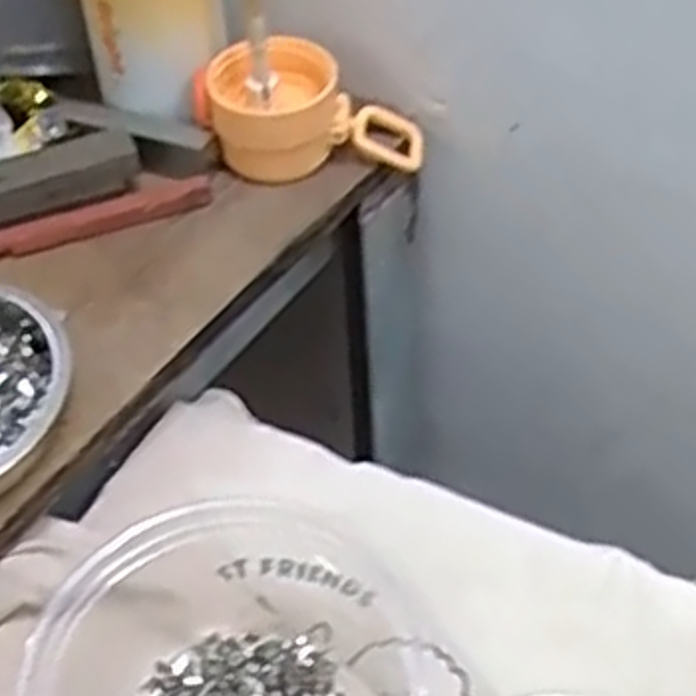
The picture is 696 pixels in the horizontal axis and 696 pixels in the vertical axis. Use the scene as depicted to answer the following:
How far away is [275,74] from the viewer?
578mm

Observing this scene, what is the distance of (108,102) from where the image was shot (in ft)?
2.016

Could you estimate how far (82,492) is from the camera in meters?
0.516

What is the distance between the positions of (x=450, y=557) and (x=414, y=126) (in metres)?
0.248

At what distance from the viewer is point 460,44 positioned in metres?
0.579

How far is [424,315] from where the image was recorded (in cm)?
72.8

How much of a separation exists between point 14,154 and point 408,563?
0.295 metres

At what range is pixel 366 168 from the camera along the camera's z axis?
1.964 ft

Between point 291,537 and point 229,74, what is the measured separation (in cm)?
24.6

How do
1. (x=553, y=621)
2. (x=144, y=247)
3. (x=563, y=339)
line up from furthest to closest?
(x=563, y=339), (x=144, y=247), (x=553, y=621)

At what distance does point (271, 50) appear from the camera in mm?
569

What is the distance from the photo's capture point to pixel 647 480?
73.5 centimetres

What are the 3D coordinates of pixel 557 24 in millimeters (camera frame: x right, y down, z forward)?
(99, -153, 545)

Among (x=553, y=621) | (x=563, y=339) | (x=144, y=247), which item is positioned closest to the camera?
(x=553, y=621)

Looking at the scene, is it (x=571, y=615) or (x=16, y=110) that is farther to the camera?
(x=16, y=110)

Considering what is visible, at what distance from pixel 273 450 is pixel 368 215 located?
0.155 meters

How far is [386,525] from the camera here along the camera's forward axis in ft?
1.614

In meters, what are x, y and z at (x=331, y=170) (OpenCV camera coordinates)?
(-0.009, -0.092, 0.595)

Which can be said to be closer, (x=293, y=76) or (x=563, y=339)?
(x=293, y=76)

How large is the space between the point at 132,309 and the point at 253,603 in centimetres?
16.5

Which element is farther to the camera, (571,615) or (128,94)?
(128,94)

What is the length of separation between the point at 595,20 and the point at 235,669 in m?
0.327

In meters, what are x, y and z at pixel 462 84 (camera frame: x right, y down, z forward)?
(0.059, -0.136, 0.596)
